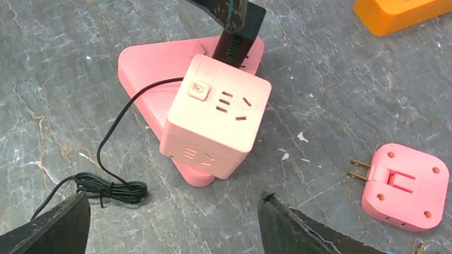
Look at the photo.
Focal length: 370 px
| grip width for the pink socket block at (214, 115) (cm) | 5.8 |
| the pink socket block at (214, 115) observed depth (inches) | 9.5 |
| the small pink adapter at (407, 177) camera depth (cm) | 29.5 |
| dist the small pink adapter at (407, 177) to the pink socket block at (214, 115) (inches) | 6.9 |
